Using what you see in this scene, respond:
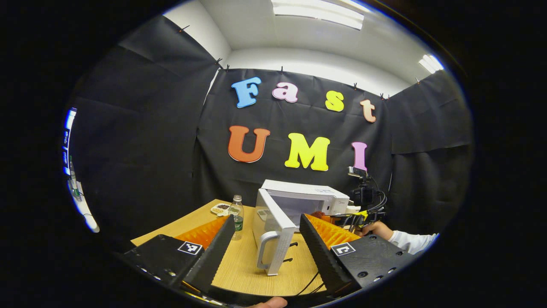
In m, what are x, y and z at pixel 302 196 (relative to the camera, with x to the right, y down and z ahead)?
(0.123, 0.185, 0.507)

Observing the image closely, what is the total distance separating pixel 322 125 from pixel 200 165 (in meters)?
0.984

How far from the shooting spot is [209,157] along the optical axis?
0.894 meters

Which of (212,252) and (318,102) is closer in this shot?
(212,252)

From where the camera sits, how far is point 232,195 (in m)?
0.905

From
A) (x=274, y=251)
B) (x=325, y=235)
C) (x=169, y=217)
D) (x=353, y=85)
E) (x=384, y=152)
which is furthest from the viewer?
(x=353, y=85)

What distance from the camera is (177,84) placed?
2.013 ft

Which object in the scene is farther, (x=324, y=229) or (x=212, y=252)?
(x=324, y=229)

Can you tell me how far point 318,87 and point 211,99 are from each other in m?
0.923

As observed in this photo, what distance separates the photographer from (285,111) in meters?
1.011

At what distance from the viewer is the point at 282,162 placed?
97.1 centimetres

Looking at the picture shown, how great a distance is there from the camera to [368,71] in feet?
3.554

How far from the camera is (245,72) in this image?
102.4 cm

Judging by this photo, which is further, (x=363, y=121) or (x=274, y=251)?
(x=363, y=121)

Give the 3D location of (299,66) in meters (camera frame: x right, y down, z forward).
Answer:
(0.285, -1.014, 1.080)

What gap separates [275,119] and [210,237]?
1.004m

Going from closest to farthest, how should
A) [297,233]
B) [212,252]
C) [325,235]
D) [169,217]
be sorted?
[212,252], [325,235], [297,233], [169,217]

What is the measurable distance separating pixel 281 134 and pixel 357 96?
88.2 centimetres

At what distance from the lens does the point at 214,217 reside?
555 millimetres

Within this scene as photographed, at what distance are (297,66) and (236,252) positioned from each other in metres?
1.615

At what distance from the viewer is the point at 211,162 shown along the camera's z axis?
89.7cm

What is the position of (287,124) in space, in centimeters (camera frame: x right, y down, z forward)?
(12.4, -26.7, 100.5)

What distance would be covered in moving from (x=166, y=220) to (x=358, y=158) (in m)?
1.489
